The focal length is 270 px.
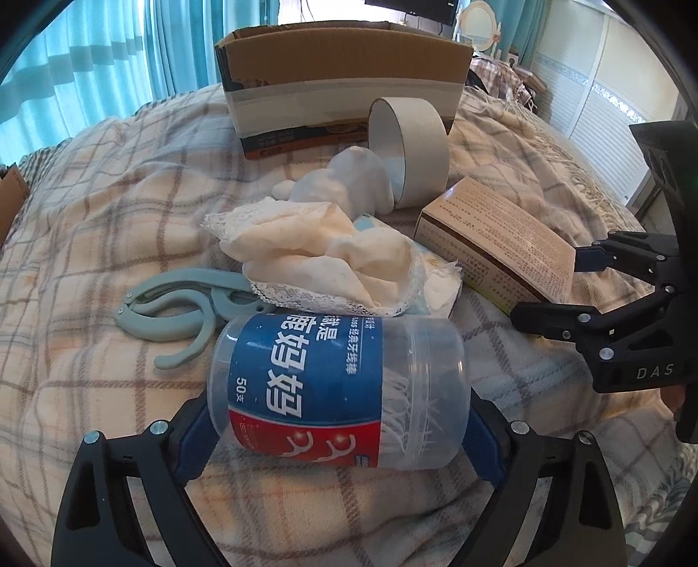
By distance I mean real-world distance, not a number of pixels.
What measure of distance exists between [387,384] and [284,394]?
1.19 inches

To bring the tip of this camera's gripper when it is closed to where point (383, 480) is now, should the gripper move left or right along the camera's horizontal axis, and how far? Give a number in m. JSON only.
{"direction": "right", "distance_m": 0.019}

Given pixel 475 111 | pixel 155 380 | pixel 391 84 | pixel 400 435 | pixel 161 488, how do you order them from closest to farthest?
pixel 161 488 < pixel 400 435 < pixel 155 380 < pixel 391 84 < pixel 475 111

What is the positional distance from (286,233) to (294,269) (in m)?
0.015

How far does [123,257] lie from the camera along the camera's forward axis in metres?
0.147

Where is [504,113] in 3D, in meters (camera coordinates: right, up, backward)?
(0.258, 0.285, -0.282)

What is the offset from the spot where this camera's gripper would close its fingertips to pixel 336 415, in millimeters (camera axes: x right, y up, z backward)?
(0, 1, 57)

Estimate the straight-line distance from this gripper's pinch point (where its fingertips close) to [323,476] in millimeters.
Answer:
54

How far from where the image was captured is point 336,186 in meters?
0.151

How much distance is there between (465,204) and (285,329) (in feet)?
0.451

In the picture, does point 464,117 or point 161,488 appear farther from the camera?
point 464,117

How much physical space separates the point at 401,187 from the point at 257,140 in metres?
0.127

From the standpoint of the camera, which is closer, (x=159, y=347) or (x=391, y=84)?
(x=159, y=347)

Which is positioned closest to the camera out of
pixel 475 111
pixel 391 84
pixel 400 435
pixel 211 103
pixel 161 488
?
pixel 161 488

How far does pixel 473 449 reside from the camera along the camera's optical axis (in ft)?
0.242

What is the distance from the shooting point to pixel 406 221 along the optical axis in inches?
6.93

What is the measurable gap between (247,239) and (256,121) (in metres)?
0.137

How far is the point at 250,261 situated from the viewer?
0.106 m

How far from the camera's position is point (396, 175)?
0.154 metres

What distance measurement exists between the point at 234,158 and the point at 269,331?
0.660 ft

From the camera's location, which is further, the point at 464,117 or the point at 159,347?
the point at 464,117

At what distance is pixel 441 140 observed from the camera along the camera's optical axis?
13.2 centimetres

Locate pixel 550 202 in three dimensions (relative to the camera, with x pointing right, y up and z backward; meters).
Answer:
(0.253, 0.115, -0.231)

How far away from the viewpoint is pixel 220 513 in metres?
0.086

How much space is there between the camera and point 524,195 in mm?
196

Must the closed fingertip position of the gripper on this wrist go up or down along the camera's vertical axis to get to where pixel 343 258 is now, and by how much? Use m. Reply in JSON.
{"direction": "up", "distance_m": 0.050}

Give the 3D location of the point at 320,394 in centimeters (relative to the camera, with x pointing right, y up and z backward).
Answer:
(-0.5, -2.8, -7.4)
